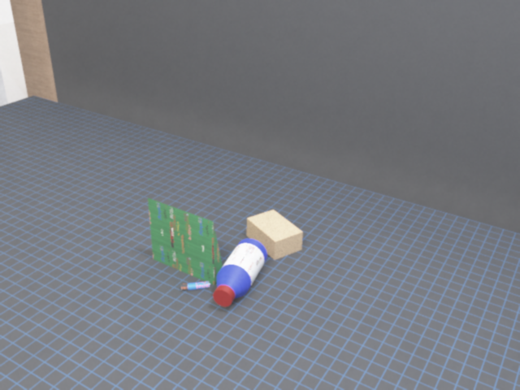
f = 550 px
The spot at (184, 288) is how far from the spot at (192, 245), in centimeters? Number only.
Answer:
6.6
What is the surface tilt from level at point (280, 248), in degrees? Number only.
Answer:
90
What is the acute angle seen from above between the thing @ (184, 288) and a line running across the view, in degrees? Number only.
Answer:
12
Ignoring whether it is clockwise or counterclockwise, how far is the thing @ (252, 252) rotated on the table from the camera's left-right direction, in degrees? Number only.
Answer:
70
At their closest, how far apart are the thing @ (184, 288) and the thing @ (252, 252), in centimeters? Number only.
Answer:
1.8
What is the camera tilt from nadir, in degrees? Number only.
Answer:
61
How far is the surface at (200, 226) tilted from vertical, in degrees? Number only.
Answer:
0
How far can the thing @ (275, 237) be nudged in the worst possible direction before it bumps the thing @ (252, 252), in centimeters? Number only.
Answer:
2.8
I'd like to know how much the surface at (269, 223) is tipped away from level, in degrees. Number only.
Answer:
0
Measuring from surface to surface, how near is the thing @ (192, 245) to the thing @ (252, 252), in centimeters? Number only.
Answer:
0.6
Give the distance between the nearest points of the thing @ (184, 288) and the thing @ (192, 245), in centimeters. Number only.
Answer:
0.5
